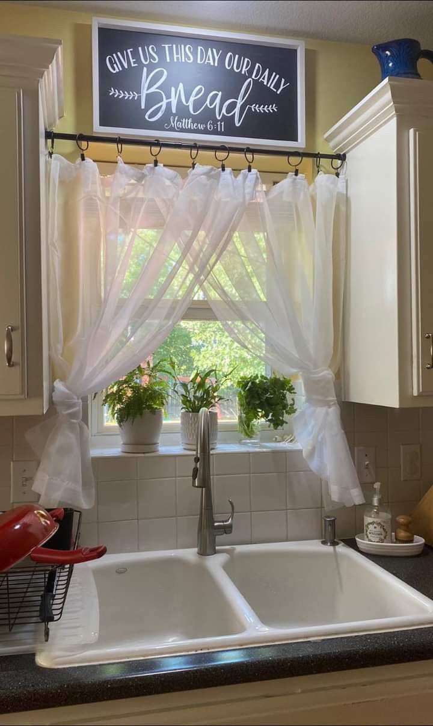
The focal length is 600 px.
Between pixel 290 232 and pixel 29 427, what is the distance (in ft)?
3.33

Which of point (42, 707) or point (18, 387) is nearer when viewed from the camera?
point (42, 707)

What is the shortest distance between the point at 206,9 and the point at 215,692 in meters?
1.90

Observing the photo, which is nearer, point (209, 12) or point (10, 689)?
point (10, 689)

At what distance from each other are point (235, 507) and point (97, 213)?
3.30 ft

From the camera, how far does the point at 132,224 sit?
1776mm

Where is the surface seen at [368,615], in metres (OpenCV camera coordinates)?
(0.42, 0.70, 1.66)

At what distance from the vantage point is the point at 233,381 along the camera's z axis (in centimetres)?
212

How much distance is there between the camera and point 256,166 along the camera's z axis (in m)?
2.08

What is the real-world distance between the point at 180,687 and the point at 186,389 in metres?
1.00

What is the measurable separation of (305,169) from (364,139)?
28 cm

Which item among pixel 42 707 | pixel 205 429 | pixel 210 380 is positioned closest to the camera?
pixel 42 707

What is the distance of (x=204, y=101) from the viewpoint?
6.34ft

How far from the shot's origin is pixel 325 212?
6.28 ft

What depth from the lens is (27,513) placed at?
1.26 metres

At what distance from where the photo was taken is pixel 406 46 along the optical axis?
1749mm

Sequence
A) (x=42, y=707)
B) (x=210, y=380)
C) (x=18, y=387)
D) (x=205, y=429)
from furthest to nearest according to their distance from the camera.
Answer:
(x=210, y=380) > (x=205, y=429) > (x=18, y=387) > (x=42, y=707)

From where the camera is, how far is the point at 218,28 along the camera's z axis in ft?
6.48

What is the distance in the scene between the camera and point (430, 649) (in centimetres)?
124

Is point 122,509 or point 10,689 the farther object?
point 122,509

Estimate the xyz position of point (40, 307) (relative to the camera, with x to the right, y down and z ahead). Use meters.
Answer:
(-0.44, -0.14, 1.50)

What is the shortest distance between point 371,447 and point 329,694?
940mm

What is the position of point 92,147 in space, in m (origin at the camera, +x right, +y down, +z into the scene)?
(-0.39, -0.69, 1.91)
